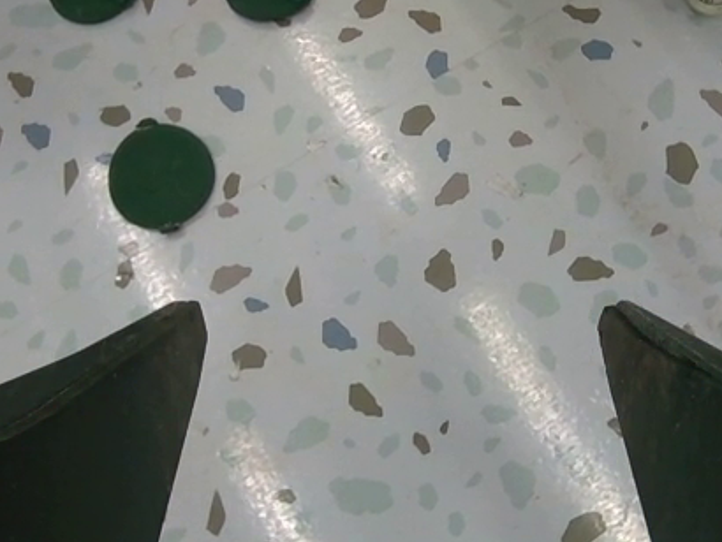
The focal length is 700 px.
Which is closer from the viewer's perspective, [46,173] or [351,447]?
[351,447]

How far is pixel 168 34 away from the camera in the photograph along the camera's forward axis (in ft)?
1.21

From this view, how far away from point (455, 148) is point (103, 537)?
0.872ft

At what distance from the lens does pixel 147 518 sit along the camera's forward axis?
0.12 metres

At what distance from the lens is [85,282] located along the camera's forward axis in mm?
345

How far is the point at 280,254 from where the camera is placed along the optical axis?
337 millimetres

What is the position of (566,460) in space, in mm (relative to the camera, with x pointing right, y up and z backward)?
(90, -83, -303)

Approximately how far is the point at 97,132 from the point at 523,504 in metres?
0.28

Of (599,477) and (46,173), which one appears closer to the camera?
(599,477)

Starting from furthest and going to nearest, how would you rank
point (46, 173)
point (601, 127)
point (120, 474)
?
point (46, 173)
point (601, 127)
point (120, 474)

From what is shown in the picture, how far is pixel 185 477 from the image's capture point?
320 mm

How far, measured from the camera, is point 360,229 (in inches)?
13.17

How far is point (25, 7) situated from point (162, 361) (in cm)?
33.4

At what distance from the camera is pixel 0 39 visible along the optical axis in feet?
1.25

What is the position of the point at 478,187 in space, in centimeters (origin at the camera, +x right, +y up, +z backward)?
(5.7, 4.1, -33.2)

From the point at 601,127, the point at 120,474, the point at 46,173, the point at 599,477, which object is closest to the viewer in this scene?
the point at 120,474

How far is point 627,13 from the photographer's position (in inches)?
13.47

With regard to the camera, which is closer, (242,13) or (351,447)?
(351,447)

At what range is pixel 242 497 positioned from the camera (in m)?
0.32

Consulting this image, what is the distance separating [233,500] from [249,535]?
1.7 centimetres

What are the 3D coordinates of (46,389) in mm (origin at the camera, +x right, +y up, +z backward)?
(-43, -16, -99)

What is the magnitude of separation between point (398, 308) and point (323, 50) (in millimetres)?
141

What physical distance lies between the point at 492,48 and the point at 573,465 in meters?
0.21
